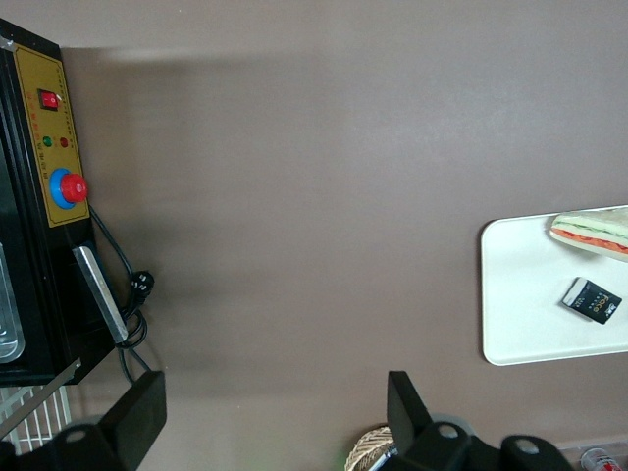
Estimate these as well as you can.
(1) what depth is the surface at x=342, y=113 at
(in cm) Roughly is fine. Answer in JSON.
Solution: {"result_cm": 56}
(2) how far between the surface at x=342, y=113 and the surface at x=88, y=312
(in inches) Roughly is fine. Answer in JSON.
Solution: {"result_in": 18}
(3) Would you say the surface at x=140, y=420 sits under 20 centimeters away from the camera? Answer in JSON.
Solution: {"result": true}
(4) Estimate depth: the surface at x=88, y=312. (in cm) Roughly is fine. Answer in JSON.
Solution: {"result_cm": 53}
